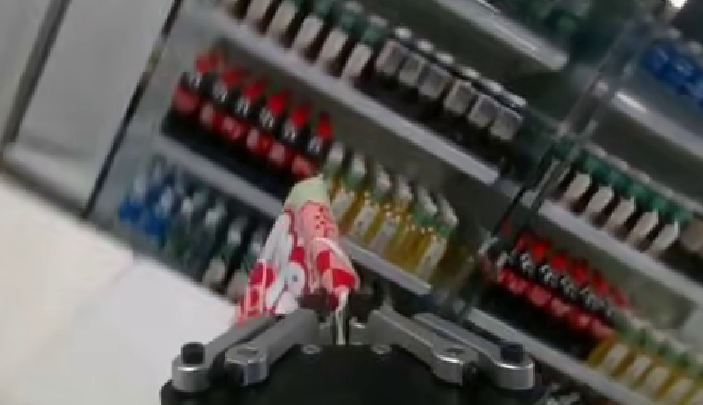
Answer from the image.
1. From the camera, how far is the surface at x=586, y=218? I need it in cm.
140 centimeters.
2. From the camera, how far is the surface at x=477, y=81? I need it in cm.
129 centimeters.
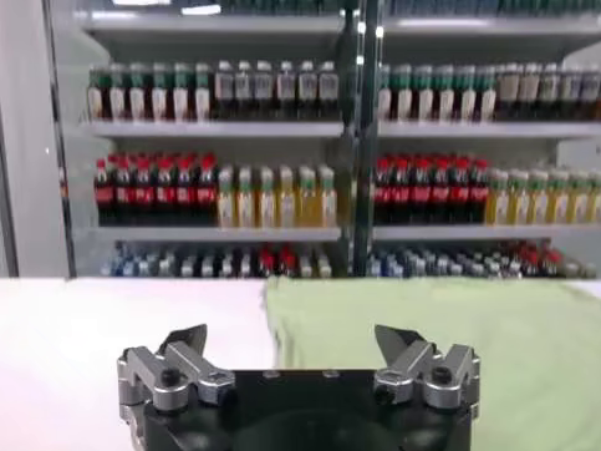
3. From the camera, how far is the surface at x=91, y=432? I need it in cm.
31 centimeters.
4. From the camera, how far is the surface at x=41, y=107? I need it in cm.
179 centimeters.
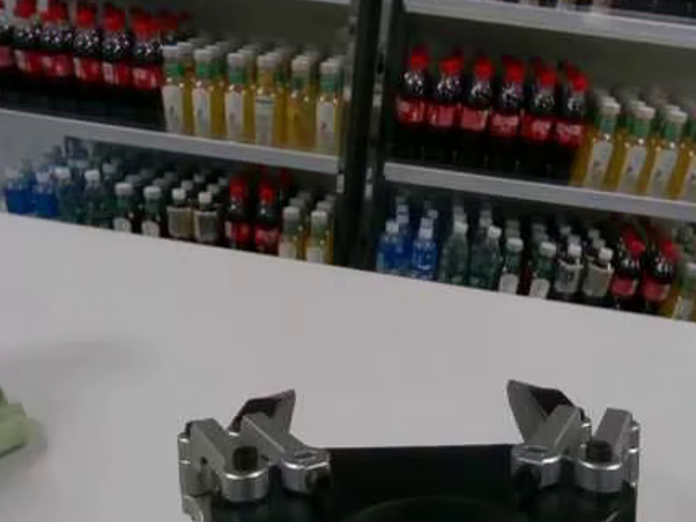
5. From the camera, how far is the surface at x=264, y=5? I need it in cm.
146 centimeters.
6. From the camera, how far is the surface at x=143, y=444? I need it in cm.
34 centimeters.
